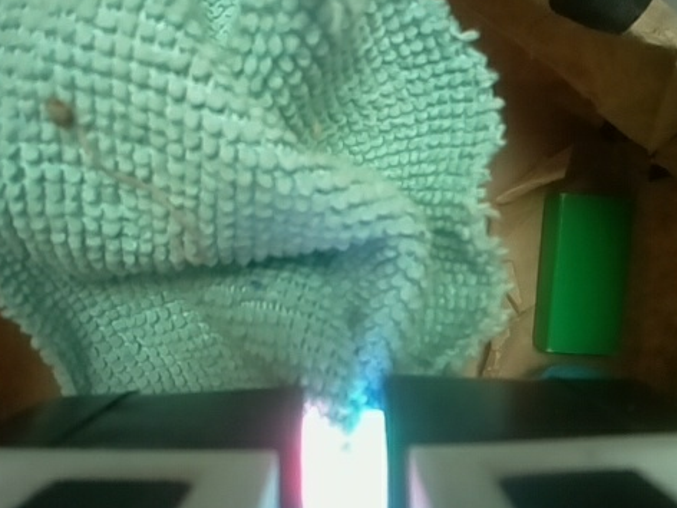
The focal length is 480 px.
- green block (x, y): [584, 271]
